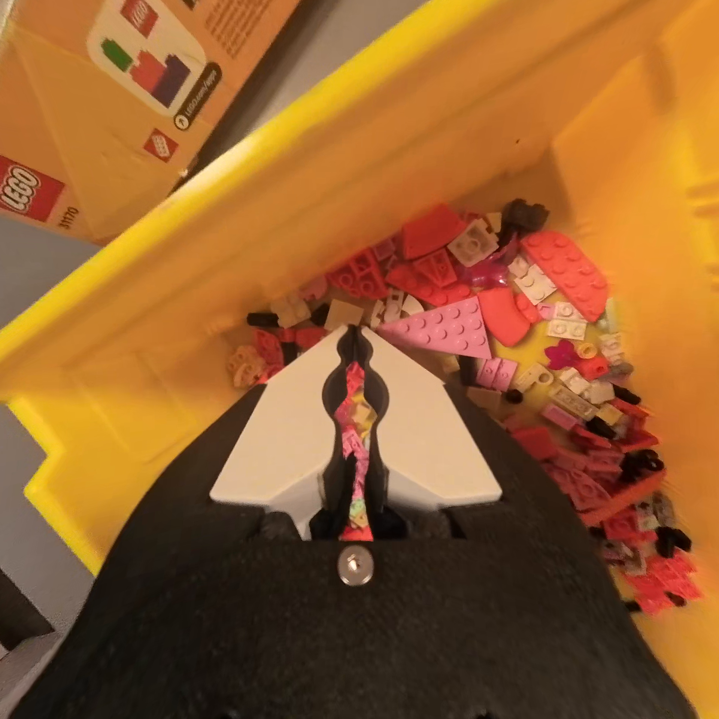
### Tell me the distance from the viewpoint to the spot at x=522, y=169. Measure in meters.
About 0.130 meters.

### How far does the camera sit from the spot at x=51, y=244 (meters)?
About 0.175 meters.

### Is the gap between the camera and the spot at x=280, y=194 smaller than 0.04 meters? Yes or no?
No.

